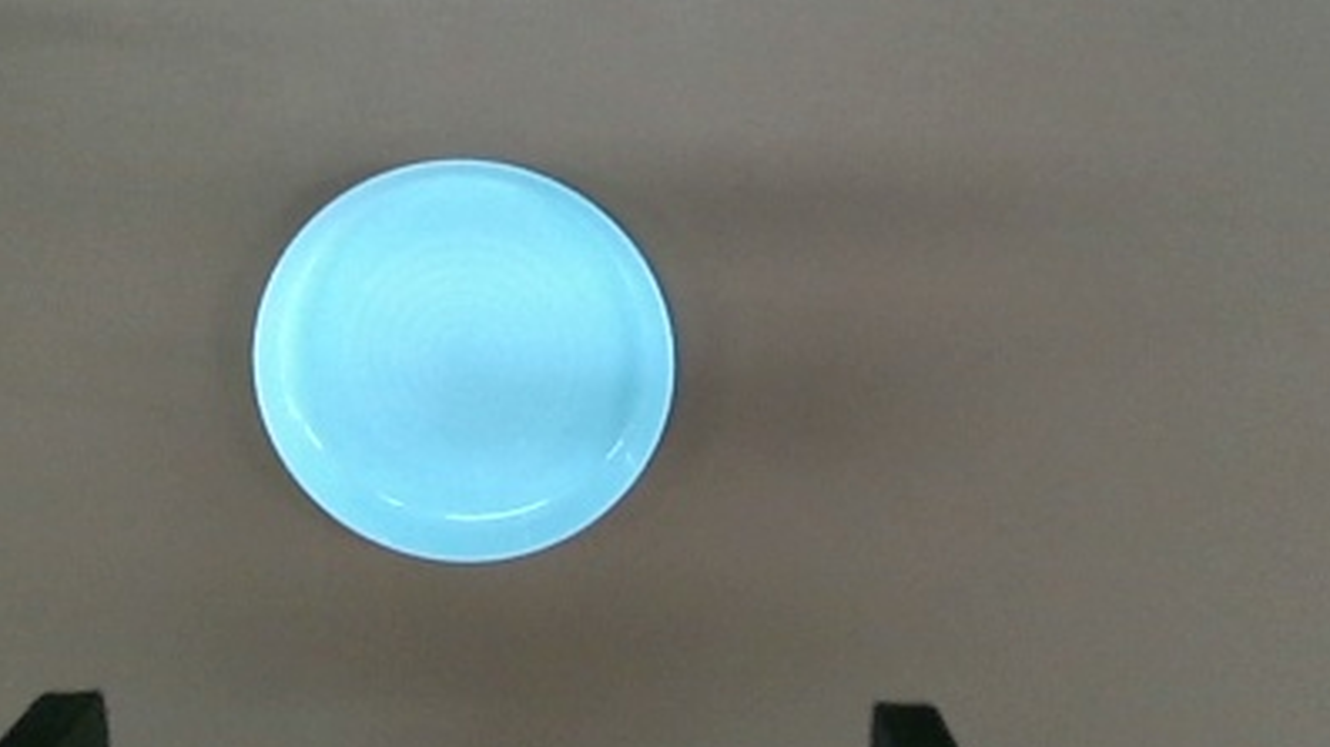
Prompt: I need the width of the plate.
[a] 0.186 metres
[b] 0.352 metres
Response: a

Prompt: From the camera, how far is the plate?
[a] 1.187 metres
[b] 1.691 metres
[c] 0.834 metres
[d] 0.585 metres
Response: d

